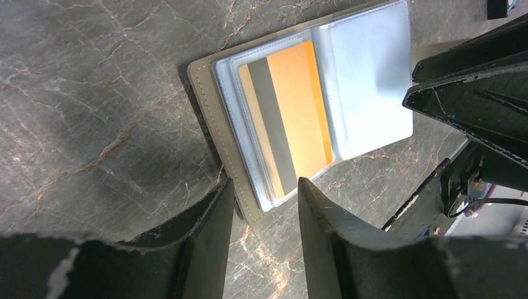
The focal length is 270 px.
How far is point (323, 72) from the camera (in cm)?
17.0
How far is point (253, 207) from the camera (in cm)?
16.8
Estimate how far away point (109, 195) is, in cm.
12.5
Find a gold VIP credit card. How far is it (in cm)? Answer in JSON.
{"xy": [281, 85], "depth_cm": 15.4}
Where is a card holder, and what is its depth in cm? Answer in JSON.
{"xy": [312, 87], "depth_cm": 16.9}
